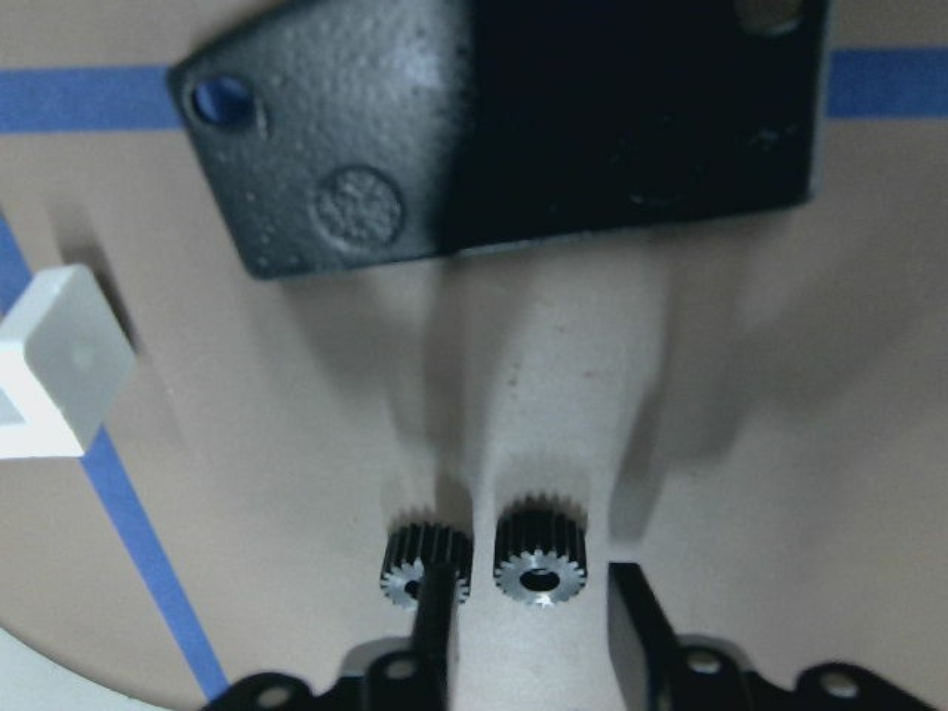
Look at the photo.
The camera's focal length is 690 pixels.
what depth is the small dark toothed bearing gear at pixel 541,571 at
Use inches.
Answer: 6.3 in
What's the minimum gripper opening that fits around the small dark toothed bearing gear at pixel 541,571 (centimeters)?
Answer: 2.0 cm
